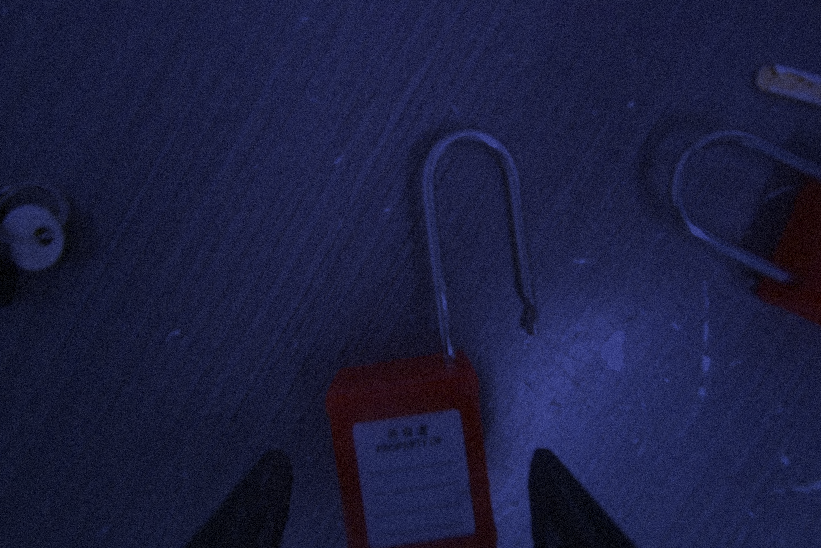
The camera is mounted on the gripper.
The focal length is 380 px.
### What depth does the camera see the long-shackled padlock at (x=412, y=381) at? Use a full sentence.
The long-shackled padlock at (x=412, y=381) is at a depth of 0.097 m.

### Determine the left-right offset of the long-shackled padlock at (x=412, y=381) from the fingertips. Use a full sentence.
I need to move sideways to line up with the long-shackled padlock at (x=412, y=381), and the move is 0.003 m right.

